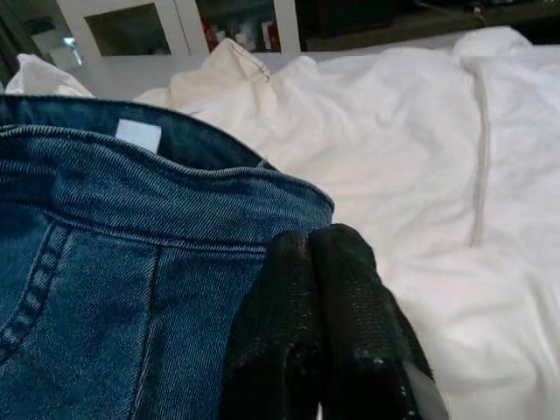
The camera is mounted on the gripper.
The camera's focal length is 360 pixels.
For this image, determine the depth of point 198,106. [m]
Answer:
0.405 m.
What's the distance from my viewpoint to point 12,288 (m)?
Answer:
0.112 m.
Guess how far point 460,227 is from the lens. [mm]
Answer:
215 mm.
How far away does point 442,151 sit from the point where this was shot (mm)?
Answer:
281 mm.
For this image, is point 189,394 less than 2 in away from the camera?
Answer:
No.
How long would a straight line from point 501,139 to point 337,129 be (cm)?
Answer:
13.8 cm.
